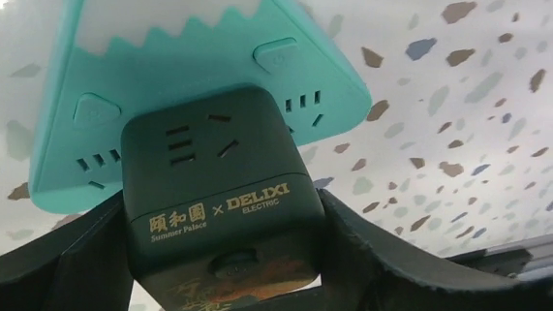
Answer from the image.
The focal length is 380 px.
**Question:** Find a plug. Give the pixel, then the depth in cm.
**Answer:** (219, 178), 11 cm

**Question:** Find a teal socket. Give the pixel, then the depth in cm.
**Answer:** (176, 82), 13 cm

